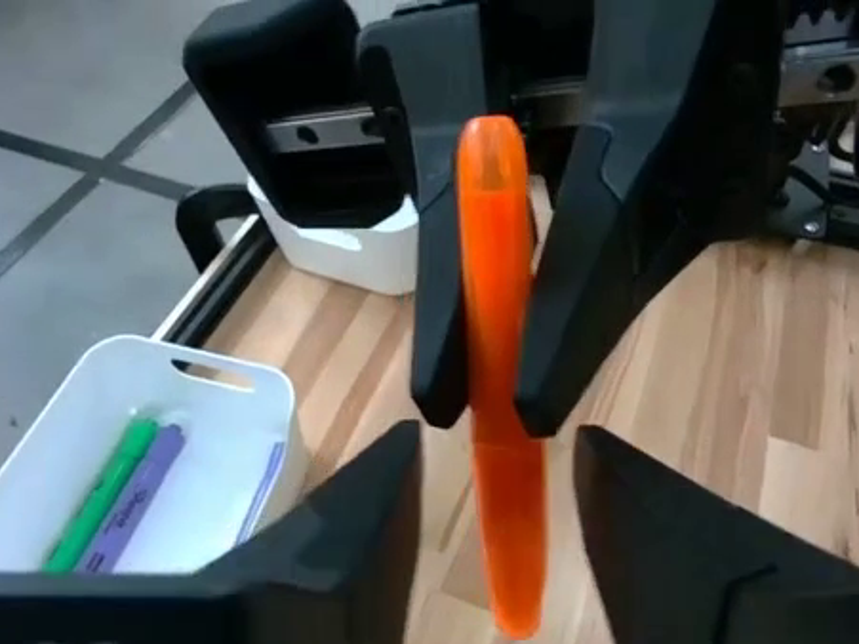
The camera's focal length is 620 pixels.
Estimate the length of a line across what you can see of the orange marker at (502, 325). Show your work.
Real size ≈ 9.2 cm
Edge pixels: (489, 116), (522, 639)
Size in the image = sqrt((522 - 489)^2 + (639 - 116)^2) = 524 px
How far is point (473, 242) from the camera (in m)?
0.09
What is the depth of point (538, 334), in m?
0.09
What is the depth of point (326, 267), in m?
0.49
